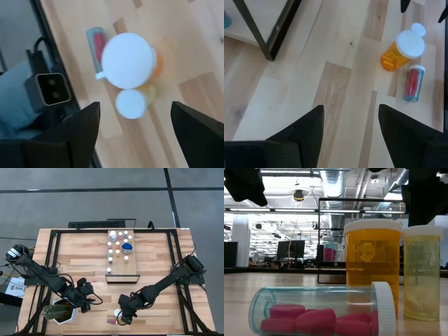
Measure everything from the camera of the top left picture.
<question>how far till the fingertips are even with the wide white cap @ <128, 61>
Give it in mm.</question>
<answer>Around 28mm forward.</answer>
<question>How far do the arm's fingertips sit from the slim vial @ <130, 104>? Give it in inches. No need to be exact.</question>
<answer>1in, roughly.</answer>
